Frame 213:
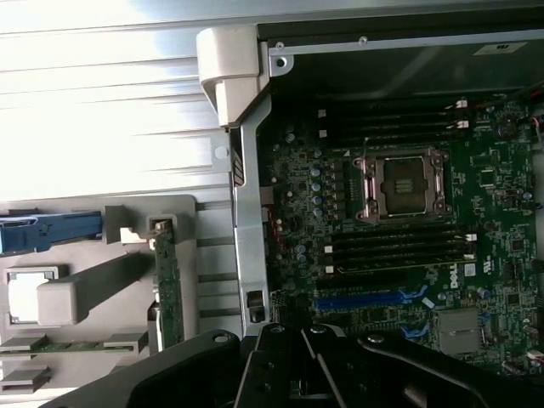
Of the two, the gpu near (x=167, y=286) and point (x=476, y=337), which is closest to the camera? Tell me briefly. The nearer one is the gpu near (x=167, y=286).
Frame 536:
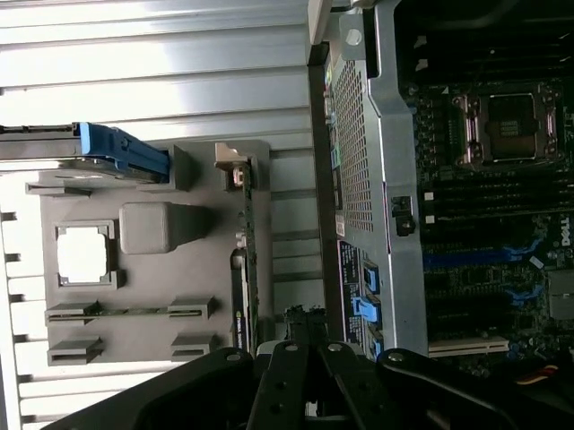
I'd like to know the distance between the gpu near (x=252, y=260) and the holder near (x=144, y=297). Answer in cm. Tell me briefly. Around 13.0cm.
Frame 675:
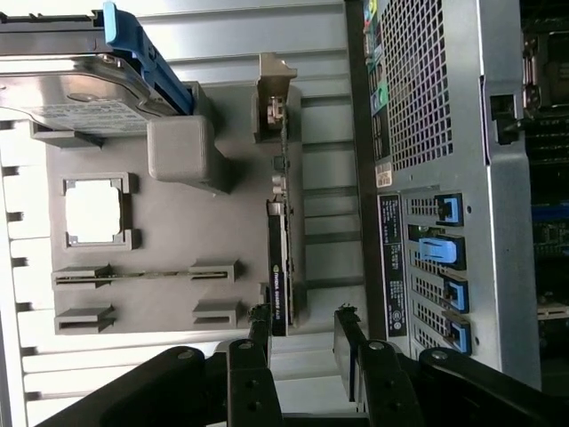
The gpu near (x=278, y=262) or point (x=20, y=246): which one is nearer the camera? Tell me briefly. It looks like the gpu near (x=278, y=262) is nearer.
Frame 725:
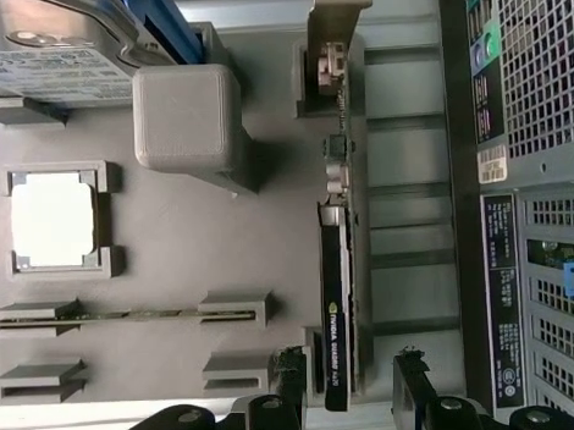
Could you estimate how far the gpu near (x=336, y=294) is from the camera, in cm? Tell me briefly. Roughly 20.0cm.
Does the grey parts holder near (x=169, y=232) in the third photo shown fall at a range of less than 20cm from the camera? No
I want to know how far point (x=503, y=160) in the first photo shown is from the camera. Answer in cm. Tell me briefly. Depth: 35.0cm.
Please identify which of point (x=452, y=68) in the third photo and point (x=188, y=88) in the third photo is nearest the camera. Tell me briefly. Point (x=452, y=68) in the third photo is in front.
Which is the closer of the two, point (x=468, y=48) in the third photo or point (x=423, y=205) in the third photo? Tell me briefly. point (x=468, y=48) in the third photo
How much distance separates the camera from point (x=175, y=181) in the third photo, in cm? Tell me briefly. About 16.6cm from the camera.
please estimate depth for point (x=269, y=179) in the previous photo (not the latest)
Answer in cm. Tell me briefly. Roughly 29.8cm.
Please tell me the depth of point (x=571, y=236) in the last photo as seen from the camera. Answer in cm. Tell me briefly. Close to 20.2cm.
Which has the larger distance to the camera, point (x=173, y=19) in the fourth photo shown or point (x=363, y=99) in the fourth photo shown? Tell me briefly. Point (x=363, y=99) in the fourth photo shown is further.
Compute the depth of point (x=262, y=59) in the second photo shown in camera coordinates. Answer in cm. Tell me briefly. 33.5cm from the camera.
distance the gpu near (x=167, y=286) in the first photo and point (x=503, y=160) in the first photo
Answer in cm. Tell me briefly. Just about 36.5cm.
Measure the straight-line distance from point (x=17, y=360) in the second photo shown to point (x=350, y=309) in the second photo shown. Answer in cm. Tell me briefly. Straight line: 33.0cm.
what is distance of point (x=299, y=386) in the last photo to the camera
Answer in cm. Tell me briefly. Estimated at 12.2cm.
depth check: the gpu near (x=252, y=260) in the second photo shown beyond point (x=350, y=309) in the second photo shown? No
